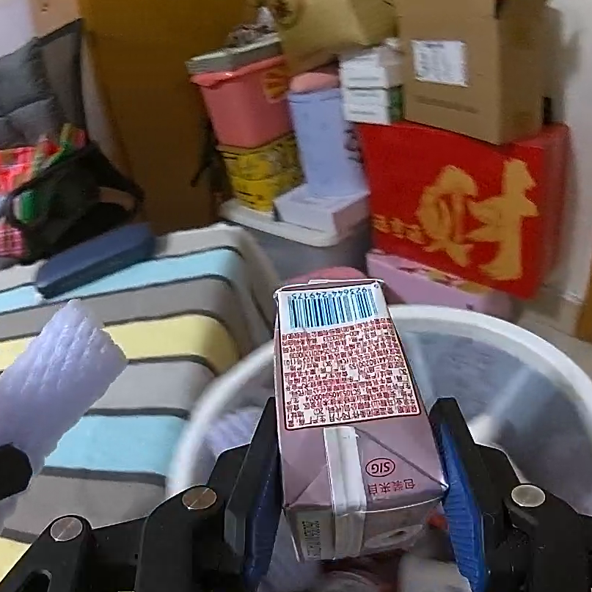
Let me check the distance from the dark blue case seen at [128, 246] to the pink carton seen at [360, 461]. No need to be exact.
41 cm.
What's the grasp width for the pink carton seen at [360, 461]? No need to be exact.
3 cm.
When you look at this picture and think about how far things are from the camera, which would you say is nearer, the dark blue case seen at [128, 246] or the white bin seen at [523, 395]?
The white bin.
